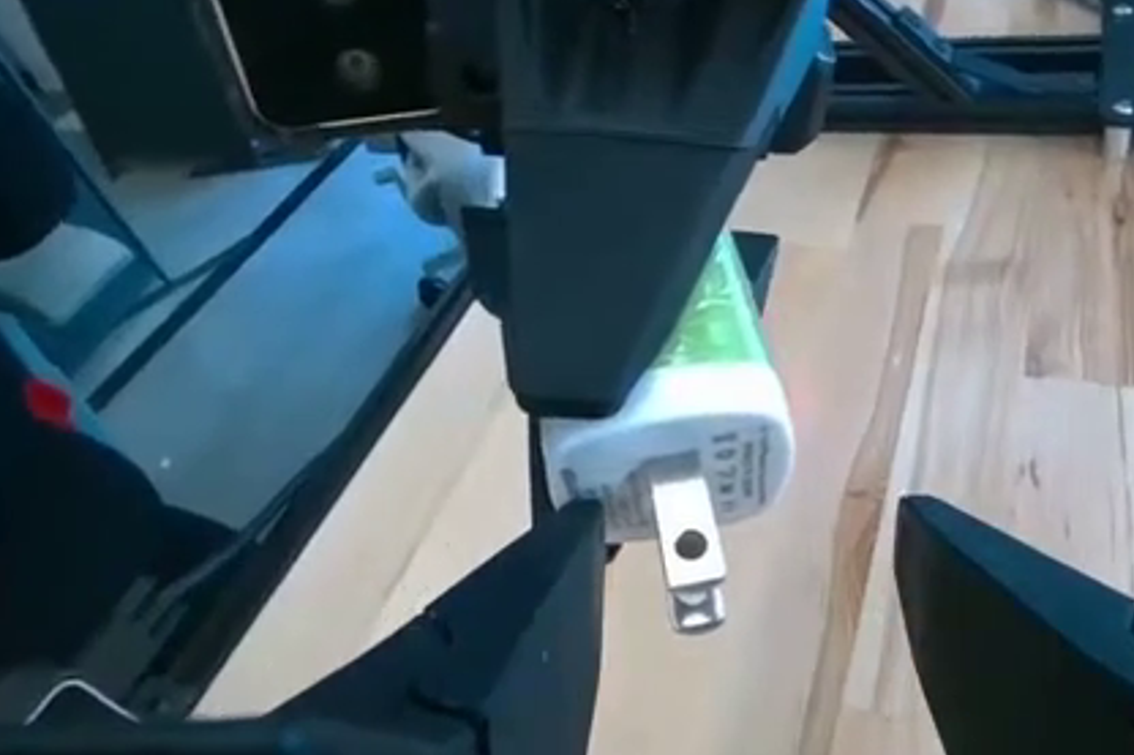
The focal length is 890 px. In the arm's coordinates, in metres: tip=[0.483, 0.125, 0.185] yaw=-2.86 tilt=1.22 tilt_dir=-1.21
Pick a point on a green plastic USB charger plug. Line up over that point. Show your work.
Green plastic USB charger plug: pixel (680, 407)
Going straight down, the gripper lands at: (766, 525)
Error right in the picture: about -0.007 m
Error up in the picture: about 0.003 m
Picture right, in the arm's axes = (cos(yaw), sin(yaw)) = (cos(-2.86), sin(-2.86)) = (-0.961, -0.278)
Picture up, in the arm's axes = (-sin(yaw), cos(yaw)) = (0.278, -0.961)
Move = error right * picture right + error up * picture up = -0.007 * (-0.961, -0.278) + 0.003 * (0.278, -0.961) = (0.008, -0.001) m
Target = tip + move = (0.483, 0.125) + (0.008, -0.001) = (0.491, 0.124) m
Distance to move = sqrt(0.008^2 + (-0.001)^2) = 0.008 m
Lined up before the move (within 0.02 m)? 0.008 < 0.02, so yes
